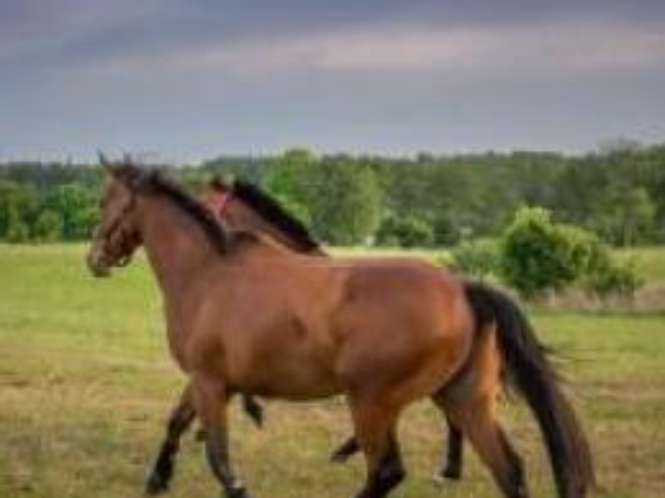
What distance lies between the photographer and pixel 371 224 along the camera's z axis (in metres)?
77.9

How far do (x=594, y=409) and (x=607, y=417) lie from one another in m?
0.49

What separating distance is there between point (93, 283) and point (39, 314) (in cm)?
1116

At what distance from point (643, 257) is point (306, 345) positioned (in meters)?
51.7

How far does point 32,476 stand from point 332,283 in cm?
391

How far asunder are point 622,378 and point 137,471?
941 cm

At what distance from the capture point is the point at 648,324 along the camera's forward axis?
84.0ft

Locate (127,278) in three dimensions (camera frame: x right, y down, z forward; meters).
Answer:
(-9.30, 1.36, 41.97)

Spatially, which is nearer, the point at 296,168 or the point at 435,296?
the point at 435,296

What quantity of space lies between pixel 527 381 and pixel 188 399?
2.74 m

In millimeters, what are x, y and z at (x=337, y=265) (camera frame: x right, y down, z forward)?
(32, 120, 6506)

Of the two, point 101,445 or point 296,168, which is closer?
point 101,445

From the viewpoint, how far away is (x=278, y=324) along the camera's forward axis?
633cm

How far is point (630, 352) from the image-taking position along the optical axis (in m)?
19.2

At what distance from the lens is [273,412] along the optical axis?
1180cm

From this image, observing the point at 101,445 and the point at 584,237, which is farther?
the point at 584,237

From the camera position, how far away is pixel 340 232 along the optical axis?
77.3 m

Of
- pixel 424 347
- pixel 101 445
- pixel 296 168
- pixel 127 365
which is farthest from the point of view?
pixel 296 168

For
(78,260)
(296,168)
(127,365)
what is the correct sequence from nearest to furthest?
(127,365) → (78,260) → (296,168)

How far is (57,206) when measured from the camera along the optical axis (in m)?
75.2

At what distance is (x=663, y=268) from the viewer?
46.4 m

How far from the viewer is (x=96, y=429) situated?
10457mm

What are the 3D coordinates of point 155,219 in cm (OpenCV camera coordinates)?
(-140, -23, 737)
